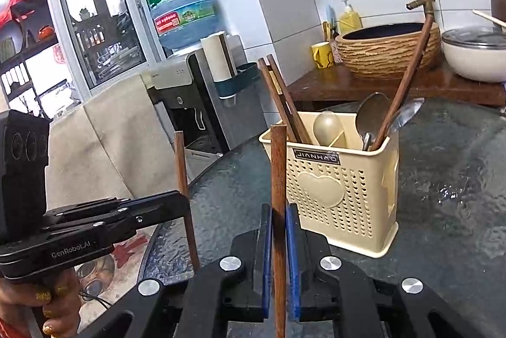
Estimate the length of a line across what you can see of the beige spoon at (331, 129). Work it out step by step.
Real size ≈ 3.6 cm
Opposite edges: (313, 129), (343, 129)
Apparent size = 343 - 313 = 30 px
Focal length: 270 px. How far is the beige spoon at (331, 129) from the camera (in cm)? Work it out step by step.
Depth = focal length · real size / apparent size = 270 · 3.6 / 30 = 32.4 cm
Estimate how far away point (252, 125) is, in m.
1.16
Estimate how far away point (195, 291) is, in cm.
6.5
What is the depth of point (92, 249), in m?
0.12
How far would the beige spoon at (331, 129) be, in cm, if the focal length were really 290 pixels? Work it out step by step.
Depth = focal length · real size / apparent size = 290 · 3.6 / 30 = 34.8 cm
